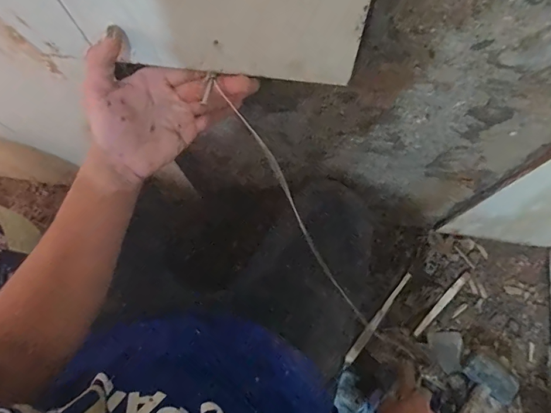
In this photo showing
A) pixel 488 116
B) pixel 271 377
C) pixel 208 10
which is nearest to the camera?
pixel 208 10

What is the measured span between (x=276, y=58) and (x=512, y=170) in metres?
0.387

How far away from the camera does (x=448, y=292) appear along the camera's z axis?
2.721 ft

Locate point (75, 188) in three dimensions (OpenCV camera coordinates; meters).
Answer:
(-0.199, -0.018, 0.397)

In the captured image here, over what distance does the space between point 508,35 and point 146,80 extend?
1.064 ft

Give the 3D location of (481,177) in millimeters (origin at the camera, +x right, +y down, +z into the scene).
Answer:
(304, -43, 593)

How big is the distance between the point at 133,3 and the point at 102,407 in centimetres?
31.9

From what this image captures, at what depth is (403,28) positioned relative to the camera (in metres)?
0.329

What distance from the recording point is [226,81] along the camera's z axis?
38.7cm

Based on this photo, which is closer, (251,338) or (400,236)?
(251,338)

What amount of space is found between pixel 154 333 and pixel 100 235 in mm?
175

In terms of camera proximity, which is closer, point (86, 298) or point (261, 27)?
point (261, 27)

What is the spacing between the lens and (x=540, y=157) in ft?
1.639

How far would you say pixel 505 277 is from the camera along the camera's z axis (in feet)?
2.752

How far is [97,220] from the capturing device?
414mm

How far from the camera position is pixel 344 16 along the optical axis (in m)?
0.299

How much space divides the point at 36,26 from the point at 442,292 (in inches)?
31.73

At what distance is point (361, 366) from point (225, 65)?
63.2 centimetres

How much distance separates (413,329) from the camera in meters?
0.808

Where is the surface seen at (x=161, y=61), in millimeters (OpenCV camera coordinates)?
(-111, -142, 389)

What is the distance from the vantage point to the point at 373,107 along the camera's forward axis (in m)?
0.450

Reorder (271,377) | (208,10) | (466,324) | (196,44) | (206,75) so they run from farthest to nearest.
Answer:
(466,324)
(271,377)
(206,75)
(196,44)
(208,10)

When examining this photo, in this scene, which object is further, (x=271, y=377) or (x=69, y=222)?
(x=271, y=377)
